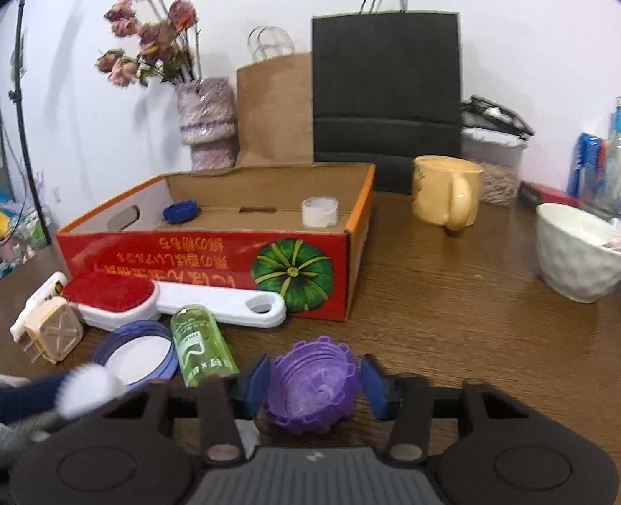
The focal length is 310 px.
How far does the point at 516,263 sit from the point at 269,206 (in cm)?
32.8

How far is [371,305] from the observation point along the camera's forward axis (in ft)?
0.78

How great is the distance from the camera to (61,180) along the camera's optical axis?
46.80 inches

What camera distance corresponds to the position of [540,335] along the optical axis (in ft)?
0.61

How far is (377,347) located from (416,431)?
0.14 metres

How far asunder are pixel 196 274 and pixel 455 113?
42.7 centimetres

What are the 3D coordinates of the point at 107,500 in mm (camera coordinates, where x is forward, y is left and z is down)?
(31, 35, 40)

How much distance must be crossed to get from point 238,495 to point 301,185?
39.6 centimetres

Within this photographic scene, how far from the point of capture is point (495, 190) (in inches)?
17.43

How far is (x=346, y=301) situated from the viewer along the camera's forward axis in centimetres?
21.1

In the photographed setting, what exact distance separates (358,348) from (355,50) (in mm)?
466

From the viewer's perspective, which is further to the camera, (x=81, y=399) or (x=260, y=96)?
(x=260, y=96)

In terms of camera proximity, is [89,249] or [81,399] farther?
[89,249]

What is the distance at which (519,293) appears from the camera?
0.24 m

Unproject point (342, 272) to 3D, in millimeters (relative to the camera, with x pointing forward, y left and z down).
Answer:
(199, -21, 13)

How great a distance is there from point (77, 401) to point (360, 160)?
0.51 metres

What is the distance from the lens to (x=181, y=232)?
0.21 m

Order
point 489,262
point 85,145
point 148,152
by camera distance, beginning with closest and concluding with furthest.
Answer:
1. point 489,262
2. point 148,152
3. point 85,145

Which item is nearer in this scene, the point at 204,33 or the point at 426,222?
the point at 426,222

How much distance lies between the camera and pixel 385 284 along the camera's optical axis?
0.26 m

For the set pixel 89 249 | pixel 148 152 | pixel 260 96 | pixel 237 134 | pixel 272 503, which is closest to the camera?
pixel 272 503

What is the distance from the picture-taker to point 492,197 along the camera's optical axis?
449 millimetres

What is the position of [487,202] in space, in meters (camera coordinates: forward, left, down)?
(0.455, -0.293, -0.090)
